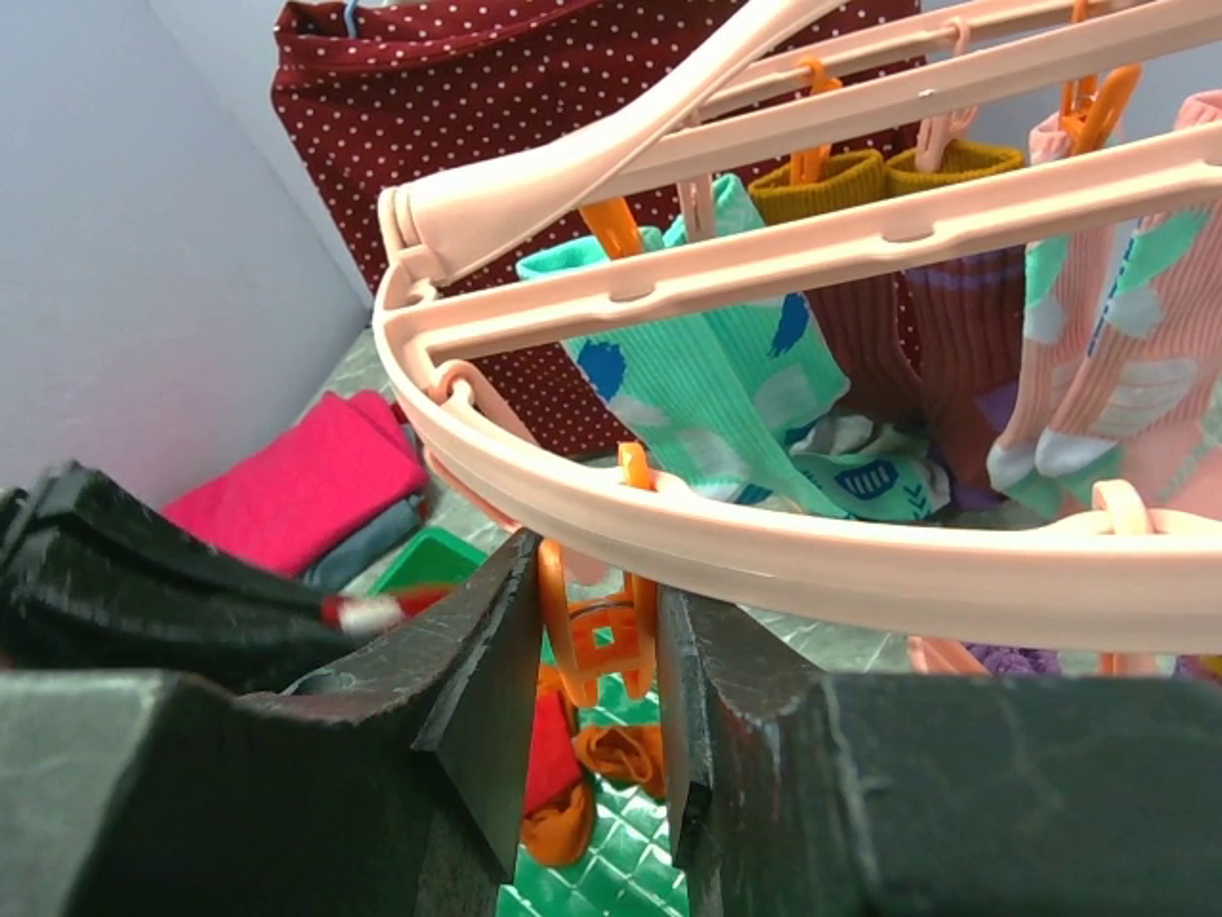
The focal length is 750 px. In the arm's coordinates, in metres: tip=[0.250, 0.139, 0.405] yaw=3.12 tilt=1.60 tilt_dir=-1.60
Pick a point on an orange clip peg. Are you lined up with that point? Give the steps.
Orange clip peg: pixel (625, 612)
Where the gripper would land if lowered vertically: (599, 548)
Error right in the image ≈ 0.005 m
Error up in the image ≈ -0.017 m
Image right, in the arm's axes = (cos(yaw), sin(yaw)) = (cos(3.12), sin(3.12)) = (-1.000, 0.022)
Image up, in the arm's axes = (-sin(yaw), cos(yaw)) = (-0.022, -1.000)
Move = error right × image right + error up × image up = 0.005 × (-1.000, 0.022) + (-0.017) × (-0.022, -1.000) = (-0.005, 0.017) m
Target = tip + move = (0.250, 0.139) + (-0.005, 0.017) = (0.245, 0.156) m
Distance to move = √((-0.005)² + 0.017²) = 0.018 m
Lined up (within 0.02 m)? 0.018 < 0.02, so yes
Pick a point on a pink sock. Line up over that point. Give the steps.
Pink sock: pixel (1066, 266)
Where the gripper would land if lowered vertically: (599, 548)
Error right in the image ≈ 0.178 m
Error up in the image ≈ 0.227 m
Image right, in the arm's axes = (cos(yaw), sin(yaw)) = (cos(3.12), sin(3.12)) = (-1.000, 0.022)
Image up, in the arm's axes = (-sin(yaw), cos(yaw)) = (-0.022, -1.000)
Move = error right × image right + error up × image up = 0.178 × (-1.000, 0.022) + 0.227 × (-0.022, -1.000) = (-0.183, -0.223) m
Target = tip + move = (0.250, 0.139) + (-0.183, -0.223) = (0.067, -0.084) m
Distance to move = √((-0.183)² + (-0.223)²) = 0.288 m
Lined up before moving (within 0.02 m)? 0.288 ≥ 0.02, so no
